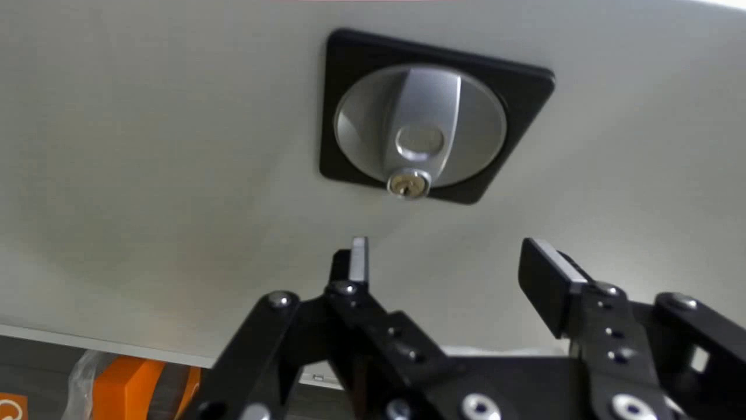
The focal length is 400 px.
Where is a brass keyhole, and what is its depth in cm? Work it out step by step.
Location: (407, 185)
Endpoints: (387, 185), (429, 185)
Size in pixels = 429 - 387 = 42 px
Physical size ≈ 2.1 cm
Depth = focal length × physical size / size in pixels = 400 × 2.1 / 42 = 20.0 cm
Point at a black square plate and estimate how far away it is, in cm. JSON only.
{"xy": [350, 52], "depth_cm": 17.0}
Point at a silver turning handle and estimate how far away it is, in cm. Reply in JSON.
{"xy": [429, 111], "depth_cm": 17.7}
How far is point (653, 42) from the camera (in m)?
0.160
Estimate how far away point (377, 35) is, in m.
0.167
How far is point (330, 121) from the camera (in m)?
0.200
